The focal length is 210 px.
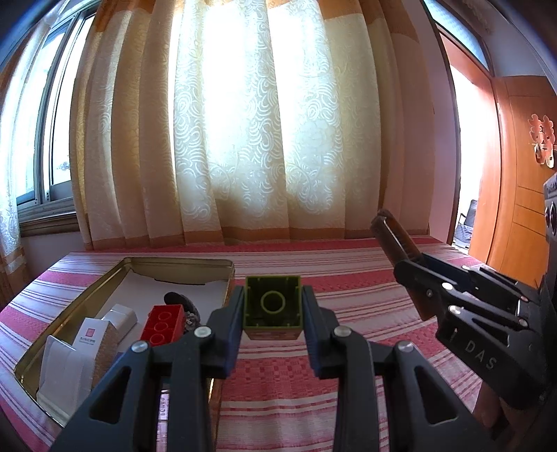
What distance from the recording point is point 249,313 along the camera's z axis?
0.363 feet

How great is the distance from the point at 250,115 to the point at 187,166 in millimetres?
171

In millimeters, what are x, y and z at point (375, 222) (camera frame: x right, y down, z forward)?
(86, -13, 161)

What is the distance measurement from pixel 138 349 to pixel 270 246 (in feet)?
1.45

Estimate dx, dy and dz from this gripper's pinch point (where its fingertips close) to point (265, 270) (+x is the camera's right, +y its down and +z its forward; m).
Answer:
(-0.013, 0.025, 0.255)

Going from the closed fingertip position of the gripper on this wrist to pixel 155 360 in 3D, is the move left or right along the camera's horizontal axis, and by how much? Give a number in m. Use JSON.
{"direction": "left", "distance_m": 0.045}

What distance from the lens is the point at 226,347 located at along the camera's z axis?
0.07m

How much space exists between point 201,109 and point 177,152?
0.360 feet

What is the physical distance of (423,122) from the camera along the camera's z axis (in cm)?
44.8

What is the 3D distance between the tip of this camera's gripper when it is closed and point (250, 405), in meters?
0.11

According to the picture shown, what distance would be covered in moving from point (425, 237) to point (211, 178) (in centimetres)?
67.4

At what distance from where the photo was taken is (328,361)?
0.221 feet

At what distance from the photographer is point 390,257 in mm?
149

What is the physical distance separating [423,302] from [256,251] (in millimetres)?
385

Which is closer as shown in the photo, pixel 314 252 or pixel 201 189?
pixel 201 189

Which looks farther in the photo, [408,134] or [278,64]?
[408,134]

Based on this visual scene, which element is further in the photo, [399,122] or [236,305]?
[399,122]

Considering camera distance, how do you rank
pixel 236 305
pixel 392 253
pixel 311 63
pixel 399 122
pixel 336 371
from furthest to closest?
pixel 399 122 → pixel 311 63 → pixel 392 253 → pixel 236 305 → pixel 336 371

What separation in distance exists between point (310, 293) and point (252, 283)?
32 mm

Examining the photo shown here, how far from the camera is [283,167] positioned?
457 millimetres

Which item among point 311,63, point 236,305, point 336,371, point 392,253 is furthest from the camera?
point 311,63

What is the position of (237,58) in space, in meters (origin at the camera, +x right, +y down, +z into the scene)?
(-0.078, -0.404, 0.349)

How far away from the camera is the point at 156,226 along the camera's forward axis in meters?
0.45

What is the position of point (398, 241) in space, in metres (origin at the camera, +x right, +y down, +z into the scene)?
(0.099, 0.003, 0.146)

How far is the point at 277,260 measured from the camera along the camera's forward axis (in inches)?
16.81

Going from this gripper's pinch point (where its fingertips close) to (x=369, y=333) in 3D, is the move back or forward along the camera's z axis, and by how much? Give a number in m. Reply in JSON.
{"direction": "forward", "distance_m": 0.093}

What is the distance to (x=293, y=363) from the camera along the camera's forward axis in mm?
188
